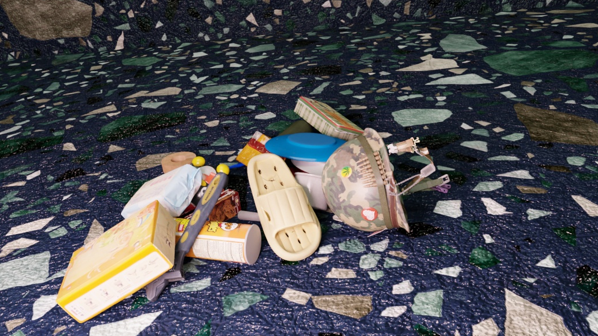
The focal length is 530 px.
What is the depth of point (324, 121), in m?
1.454
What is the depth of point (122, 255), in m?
0.893
